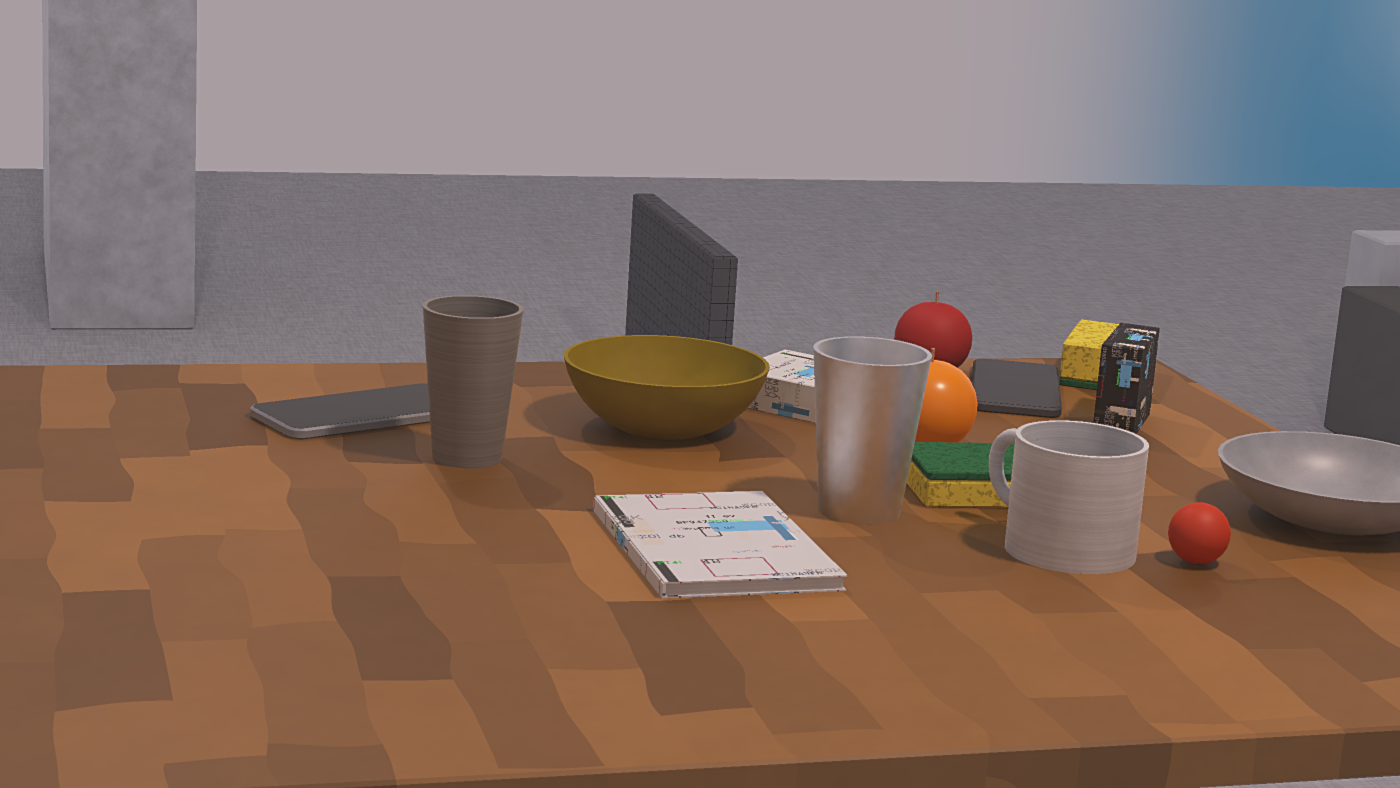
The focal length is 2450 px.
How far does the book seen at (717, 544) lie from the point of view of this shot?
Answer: 153 centimetres
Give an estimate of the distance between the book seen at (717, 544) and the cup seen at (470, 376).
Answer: 24 centimetres
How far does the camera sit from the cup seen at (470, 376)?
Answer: 167 centimetres
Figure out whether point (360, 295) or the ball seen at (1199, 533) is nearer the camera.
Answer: The ball seen at (1199, 533)
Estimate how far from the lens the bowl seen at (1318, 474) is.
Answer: 176 centimetres
